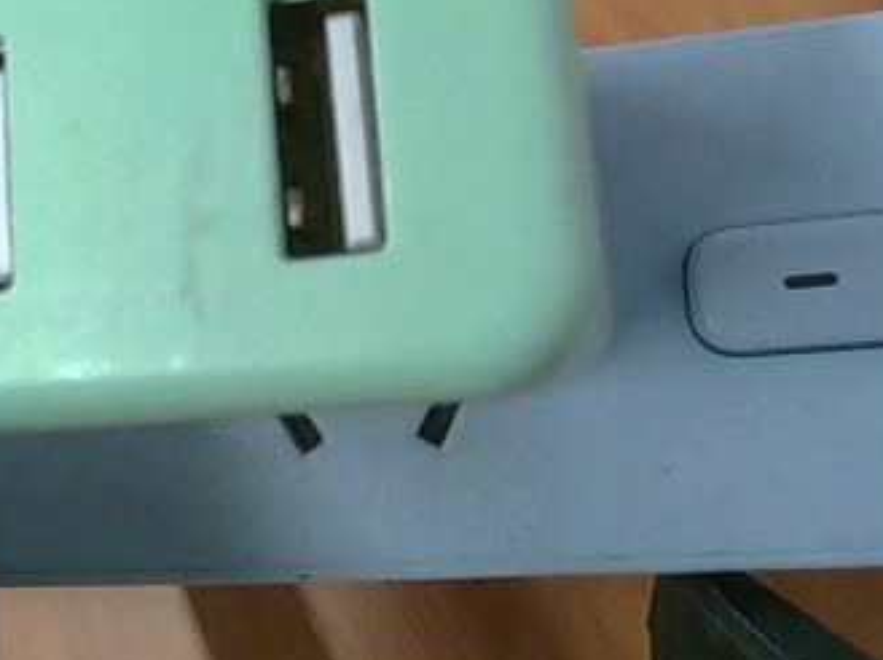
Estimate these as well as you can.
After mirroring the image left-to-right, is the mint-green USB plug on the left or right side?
Right
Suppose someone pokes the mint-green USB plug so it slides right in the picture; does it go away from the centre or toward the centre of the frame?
Toward the centre
